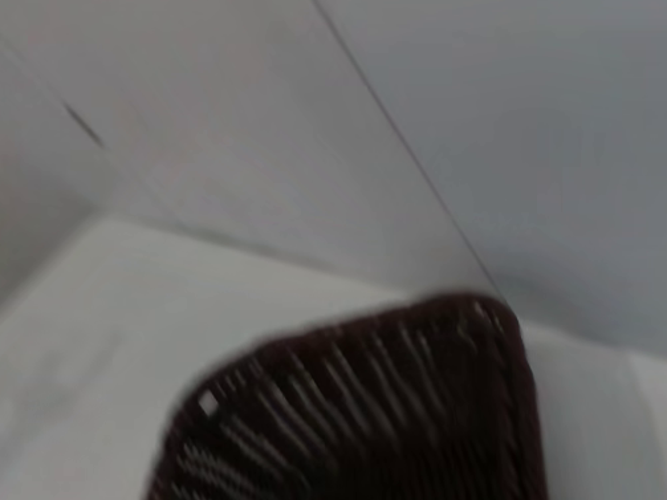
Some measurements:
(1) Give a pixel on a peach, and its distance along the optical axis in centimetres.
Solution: Not in this picture.
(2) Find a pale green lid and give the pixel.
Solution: No pale green lid visible.
